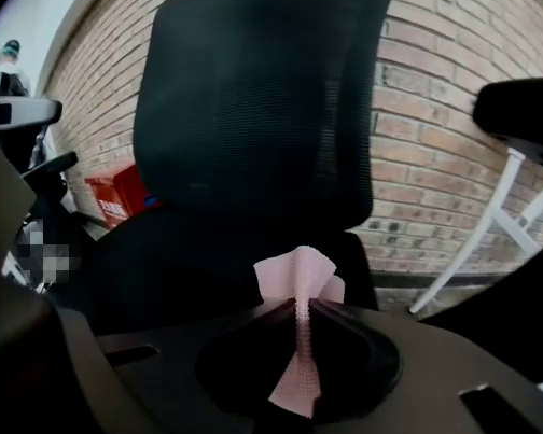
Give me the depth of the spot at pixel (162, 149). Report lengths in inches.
Its depth is about 11.8 in.

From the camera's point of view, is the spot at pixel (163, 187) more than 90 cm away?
No

